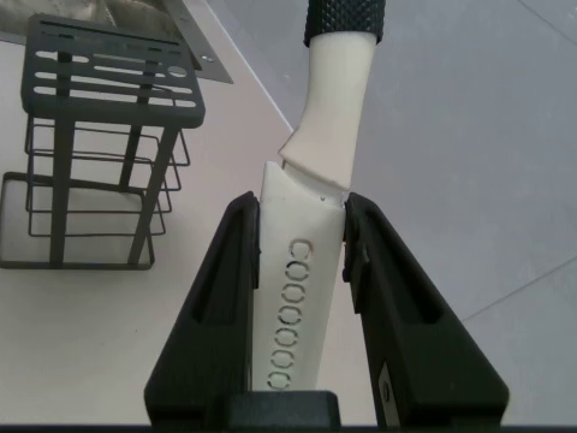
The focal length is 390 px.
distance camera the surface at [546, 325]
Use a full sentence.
The surface at [546, 325] appears at a camera distance of 50.2 cm.

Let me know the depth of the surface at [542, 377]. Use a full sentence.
From the viewpoint of this photo, the surface at [542, 377] is 50.9 cm away.

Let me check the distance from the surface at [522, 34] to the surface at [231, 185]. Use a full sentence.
distance from the surface at [522, 34] to the surface at [231, 185] is roughly 42.5 cm

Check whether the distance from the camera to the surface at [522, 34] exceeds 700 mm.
No.

